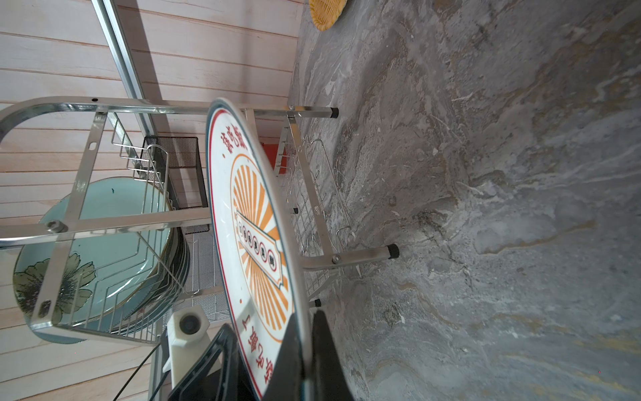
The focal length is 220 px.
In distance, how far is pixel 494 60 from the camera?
0.16m

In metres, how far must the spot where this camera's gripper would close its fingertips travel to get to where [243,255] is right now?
0.09

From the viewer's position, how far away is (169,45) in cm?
50.6

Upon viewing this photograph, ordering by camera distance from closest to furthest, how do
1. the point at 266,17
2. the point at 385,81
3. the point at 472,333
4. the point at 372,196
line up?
the point at 472,333
the point at 385,81
the point at 372,196
the point at 266,17

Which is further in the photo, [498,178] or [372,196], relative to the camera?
[372,196]

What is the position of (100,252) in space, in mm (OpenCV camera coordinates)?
(-286, 74, 315)

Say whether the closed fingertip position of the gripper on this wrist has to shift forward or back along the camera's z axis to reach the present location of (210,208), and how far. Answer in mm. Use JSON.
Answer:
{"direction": "forward", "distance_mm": 113}

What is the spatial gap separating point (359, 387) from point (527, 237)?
1.174ft

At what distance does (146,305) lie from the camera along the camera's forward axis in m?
0.32

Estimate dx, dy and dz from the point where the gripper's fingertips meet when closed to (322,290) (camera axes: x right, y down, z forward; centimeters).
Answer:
(4.0, 14.6, 40.3)

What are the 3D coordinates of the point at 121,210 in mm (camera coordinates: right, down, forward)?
(-289, 21, 354)

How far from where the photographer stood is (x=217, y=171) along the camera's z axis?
0.17 m

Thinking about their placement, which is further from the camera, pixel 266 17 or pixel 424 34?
pixel 266 17

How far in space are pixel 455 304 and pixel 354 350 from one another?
0.24m

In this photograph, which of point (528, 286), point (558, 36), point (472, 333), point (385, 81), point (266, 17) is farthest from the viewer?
point (266, 17)

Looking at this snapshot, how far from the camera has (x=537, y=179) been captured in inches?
5.60

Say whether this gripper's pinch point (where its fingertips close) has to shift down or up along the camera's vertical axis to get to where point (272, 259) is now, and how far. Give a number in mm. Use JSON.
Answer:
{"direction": "up", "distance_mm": 20}

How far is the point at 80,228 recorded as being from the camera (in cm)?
19.5

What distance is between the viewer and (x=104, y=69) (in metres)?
0.51

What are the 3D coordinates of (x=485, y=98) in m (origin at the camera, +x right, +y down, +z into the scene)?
(0.135, -0.068, 0.166)

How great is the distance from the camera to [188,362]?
0.22 meters

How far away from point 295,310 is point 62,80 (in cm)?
76.0

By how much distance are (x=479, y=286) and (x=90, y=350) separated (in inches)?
39.99

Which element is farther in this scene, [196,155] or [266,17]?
[196,155]

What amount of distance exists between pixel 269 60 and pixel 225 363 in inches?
23.82

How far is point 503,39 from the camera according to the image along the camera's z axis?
15.3 cm

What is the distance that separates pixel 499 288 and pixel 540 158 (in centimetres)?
9.1
